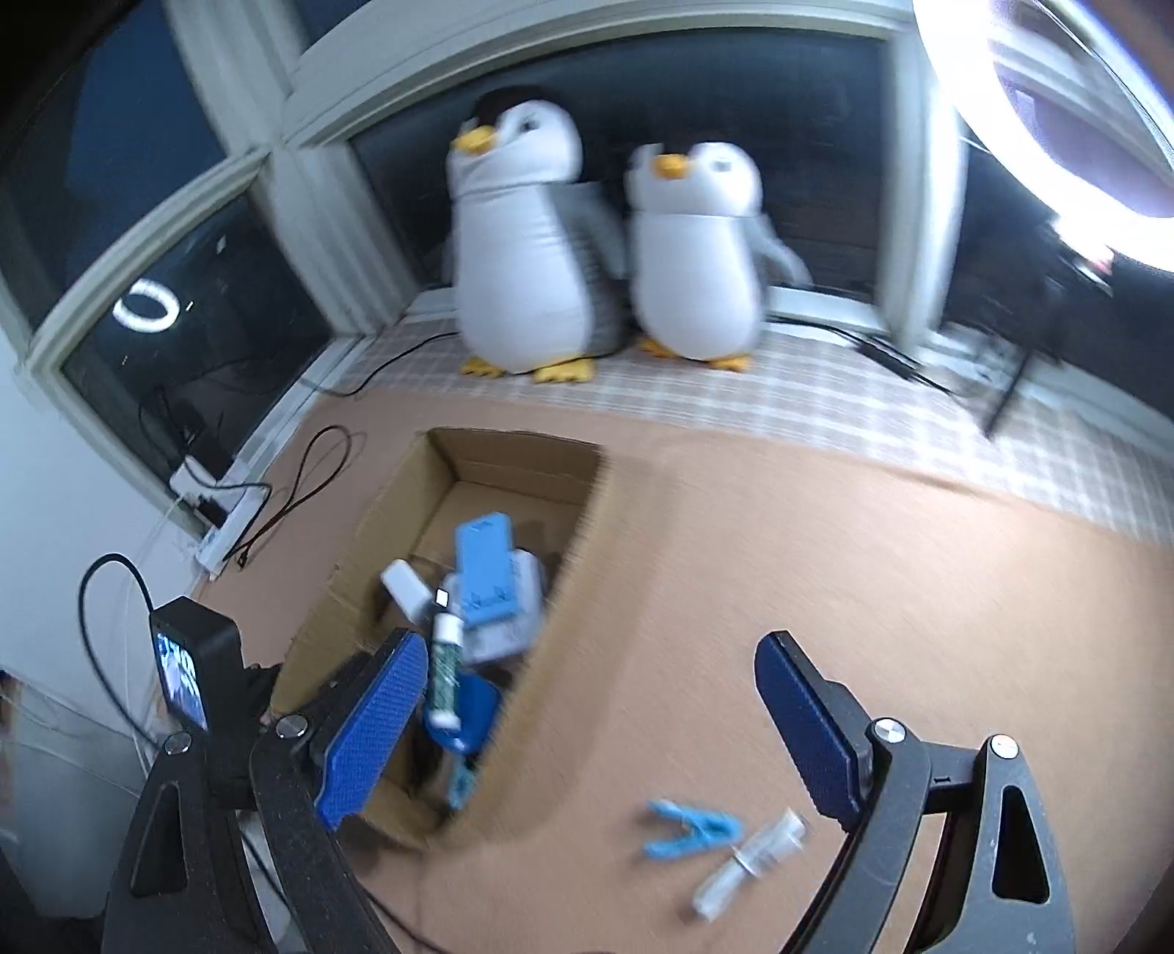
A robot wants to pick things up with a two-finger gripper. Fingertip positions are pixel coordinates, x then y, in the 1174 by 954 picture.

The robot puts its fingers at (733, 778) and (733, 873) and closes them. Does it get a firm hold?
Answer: No

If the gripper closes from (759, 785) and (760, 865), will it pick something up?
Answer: No

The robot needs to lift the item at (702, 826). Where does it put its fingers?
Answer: [[692, 867], [699, 787]]

